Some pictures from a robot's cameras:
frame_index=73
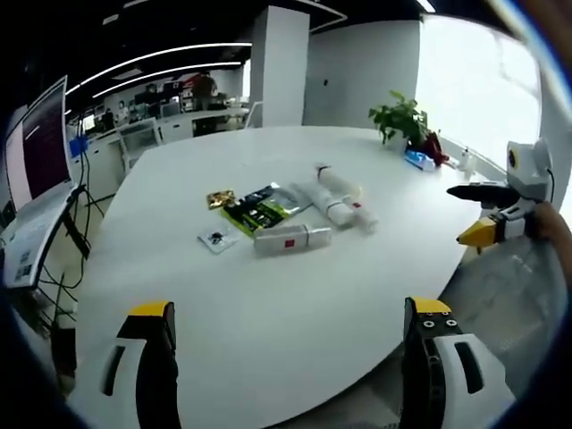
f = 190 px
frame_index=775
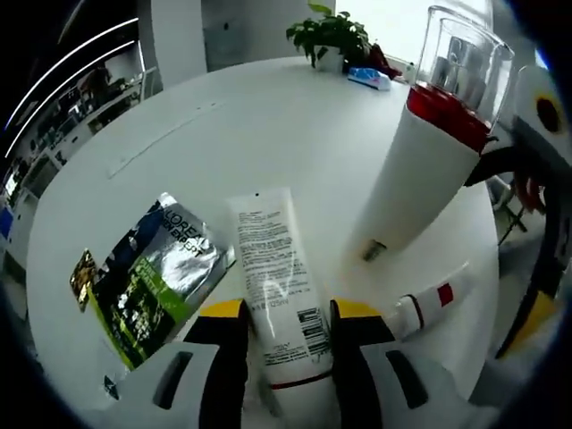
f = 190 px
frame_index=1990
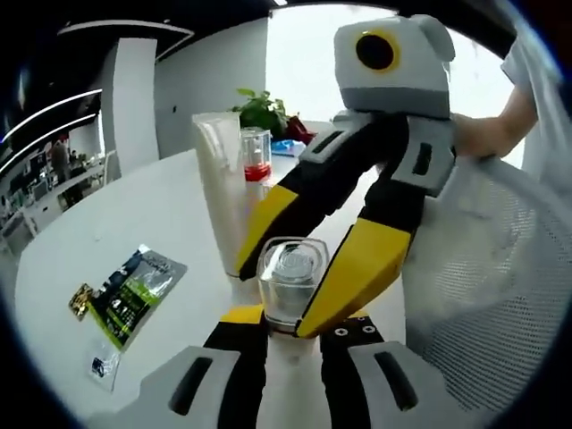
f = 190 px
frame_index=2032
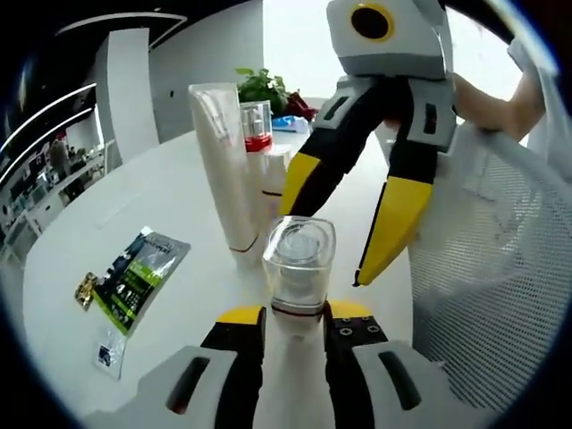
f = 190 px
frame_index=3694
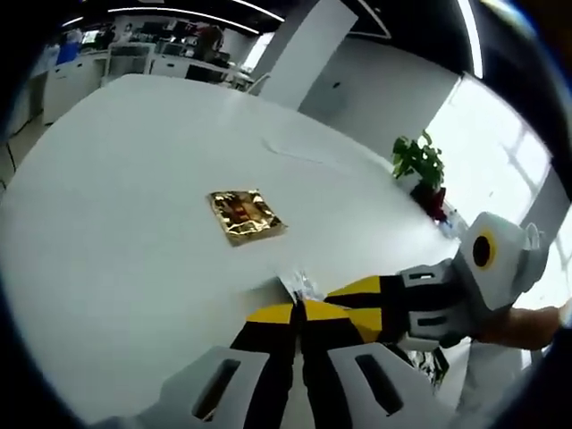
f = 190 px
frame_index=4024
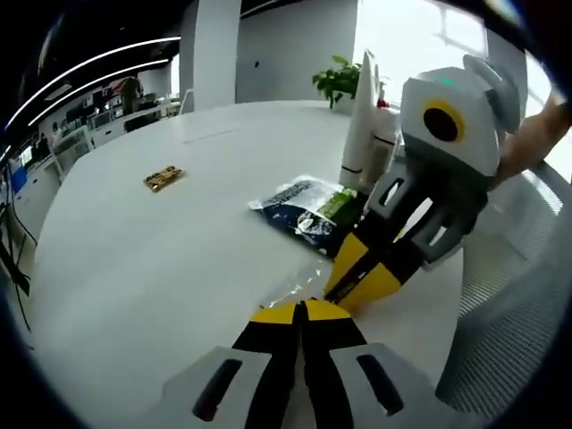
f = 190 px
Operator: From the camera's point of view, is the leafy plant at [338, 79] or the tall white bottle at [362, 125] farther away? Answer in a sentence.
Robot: From the camera's viewpoint, the farther of the tall white bottle at [362, 125] and the leafy plant at [338, 79] is the leafy plant.
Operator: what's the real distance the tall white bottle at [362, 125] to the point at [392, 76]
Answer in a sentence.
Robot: From the tall white bottle at [362, 125] to the point at [392, 76] it is 245.3 centimetres.
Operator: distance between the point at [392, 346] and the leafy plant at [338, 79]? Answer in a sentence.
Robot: The point at [392, 346] and the leafy plant at [338, 79] sit about 109.2 centimetres from each other.
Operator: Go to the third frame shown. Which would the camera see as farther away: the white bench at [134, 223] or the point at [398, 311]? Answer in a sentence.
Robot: When the white bench at [134, 223] and the point at [398, 311] are compared by camera distance, the farther is the white bench at [134, 223].
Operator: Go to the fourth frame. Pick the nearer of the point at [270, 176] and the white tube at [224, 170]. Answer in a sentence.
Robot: When the point at [270, 176] and the white tube at [224, 170] are compared by distance to the camera, the closer is the white tube at [224, 170].
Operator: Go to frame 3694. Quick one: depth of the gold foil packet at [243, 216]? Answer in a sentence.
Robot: The camera sees the gold foil packet at [243, 216] at a depth of 17.8 centimetres.
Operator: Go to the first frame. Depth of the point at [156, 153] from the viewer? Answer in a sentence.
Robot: The point at [156, 153] sits 72.8 centimetres from the camera.
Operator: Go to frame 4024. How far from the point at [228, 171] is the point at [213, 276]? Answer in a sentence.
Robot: Measured in 3D, the distance from the point at [213, 276] to the point at [228, 171] is 18.4 centimetres.
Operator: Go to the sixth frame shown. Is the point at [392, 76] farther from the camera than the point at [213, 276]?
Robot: Yes.
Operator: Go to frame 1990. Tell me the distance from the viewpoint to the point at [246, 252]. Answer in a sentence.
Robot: Looking through the camera, the point at [246, 252] is about 8.8 centimetres away.
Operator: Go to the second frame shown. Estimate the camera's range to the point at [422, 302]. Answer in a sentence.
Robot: The depth of the point at [422, 302] is 9.3 centimetres.
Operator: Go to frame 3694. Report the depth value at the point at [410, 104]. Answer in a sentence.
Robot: The point at [410, 104] appears at a camera distance of 191.3 centimetres.
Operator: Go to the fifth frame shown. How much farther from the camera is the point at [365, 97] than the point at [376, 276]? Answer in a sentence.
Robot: From the viewpoint, the point at [365, 97] is farther than the point at [376, 276] by approximately 221.1 centimetres.
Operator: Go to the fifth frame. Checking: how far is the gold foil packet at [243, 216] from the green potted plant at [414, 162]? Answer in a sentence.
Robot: The Euclidean distance from the gold foil packet at [243, 216] to the green potted plant at [414, 162] measures 95.9 centimetres.
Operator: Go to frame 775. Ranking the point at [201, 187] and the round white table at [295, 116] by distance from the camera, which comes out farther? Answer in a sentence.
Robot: From the camera's viewpoint, the farther of the point at [201, 187] and the round white table at [295, 116] is the round white table at [295, 116].
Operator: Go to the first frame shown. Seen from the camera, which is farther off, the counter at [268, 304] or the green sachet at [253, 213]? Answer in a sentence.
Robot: Given the counter at [268, 304] and the green sachet at [253, 213], the farther one from the lens is the green sachet.
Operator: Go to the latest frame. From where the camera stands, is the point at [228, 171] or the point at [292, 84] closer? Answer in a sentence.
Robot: Of the point at [292, 84] and the point at [228, 171], the one nearer the lens is the point at [228, 171].
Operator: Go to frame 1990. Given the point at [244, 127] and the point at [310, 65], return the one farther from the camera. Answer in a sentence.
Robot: Between the point at [244, 127] and the point at [310, 65], the greater distance from the camera belongs to the point at [310, 65].
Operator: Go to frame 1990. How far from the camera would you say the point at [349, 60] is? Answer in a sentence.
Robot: Measured from the camera, the point at [349, 60] is 8.5 centimetres away.
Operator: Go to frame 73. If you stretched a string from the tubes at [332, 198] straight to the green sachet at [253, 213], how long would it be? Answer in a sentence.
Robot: The estimated distance from the green sachet at [253, 213] to the tubes at [332, 198] is 16.1 centimetres.
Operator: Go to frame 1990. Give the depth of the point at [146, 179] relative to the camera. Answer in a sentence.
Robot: The camera depth at the point at [146, 179] is 59.1 centimetres.
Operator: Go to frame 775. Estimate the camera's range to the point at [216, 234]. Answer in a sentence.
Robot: The estimated depth of the point at [216, 234] from the camera is 15.6 centimetres.
